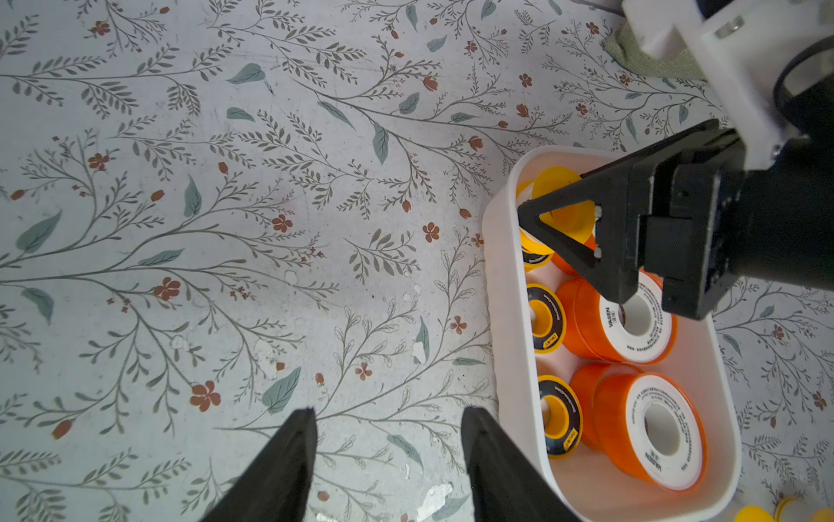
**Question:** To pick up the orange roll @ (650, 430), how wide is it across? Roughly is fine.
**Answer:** 8 cm

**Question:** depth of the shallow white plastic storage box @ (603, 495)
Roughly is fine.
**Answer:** 20 cm

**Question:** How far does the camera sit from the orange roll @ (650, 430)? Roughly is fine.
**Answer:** 22 cm

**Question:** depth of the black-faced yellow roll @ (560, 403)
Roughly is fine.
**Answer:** 23 cm

